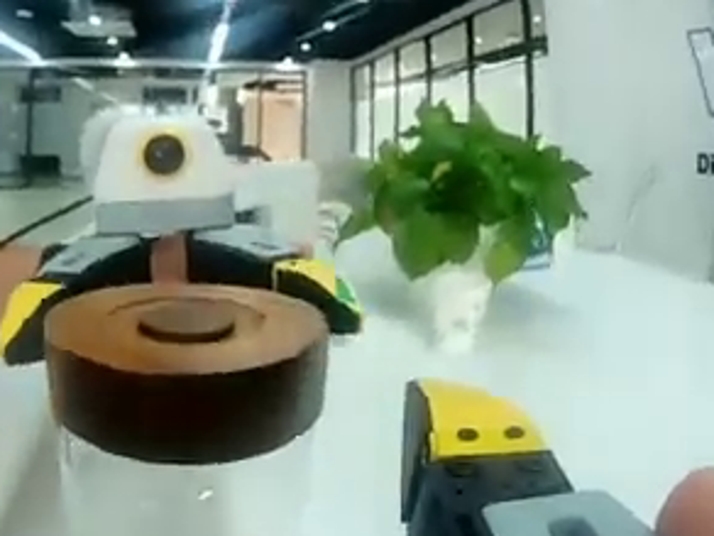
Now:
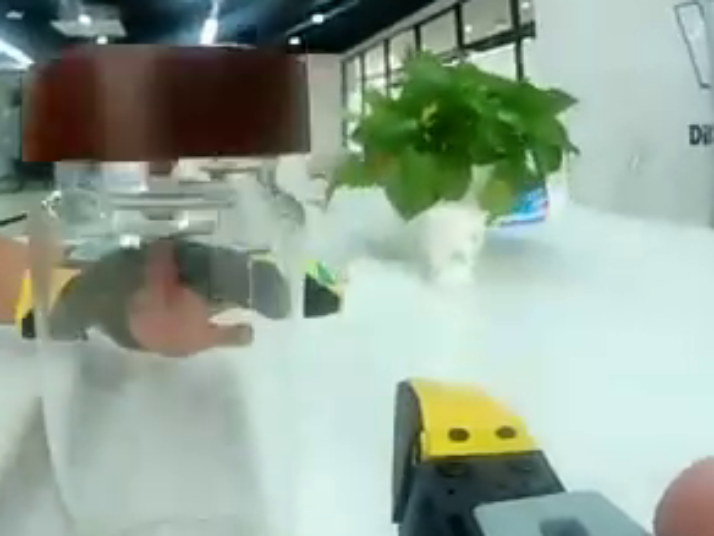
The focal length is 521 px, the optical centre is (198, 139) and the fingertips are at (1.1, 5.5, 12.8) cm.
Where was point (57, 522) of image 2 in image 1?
out of view
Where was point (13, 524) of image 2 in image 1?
out of view
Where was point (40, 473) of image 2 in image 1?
[45, 511]
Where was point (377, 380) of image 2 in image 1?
[381, 428]
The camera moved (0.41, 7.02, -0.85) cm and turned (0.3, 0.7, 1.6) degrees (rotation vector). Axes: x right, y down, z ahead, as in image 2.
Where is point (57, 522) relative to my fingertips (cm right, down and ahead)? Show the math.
Match in image 1: out of view, so can't triangulate
Depth by eye ≈ 16.9 cm
Right of the camera ≈ -5.9 cm
Down from the camera ≈ 16.1 cm
Offset = (right, down, depth) - fingertips = (-5.9, 16.1, 16.9) - (1.1, 5.5, 12.8) = (-7.0, 10.6, 4.1) cm
Between the fingers? no
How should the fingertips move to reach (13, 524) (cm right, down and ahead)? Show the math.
Match in image 1: out of view, so can't triangulate
Depth by eye ≈ 16.2 cm
Right of the camera ≈ -7.7 cm
Down from the camera ≈ 16.0 cm
Offset = (right, down, depth) - fingertips = (-7.7, 16.0, 16.2) - (1.1, 5.5, 12.8) = (-8.8, 10.5, 3.4) cm
Between the fingers? no
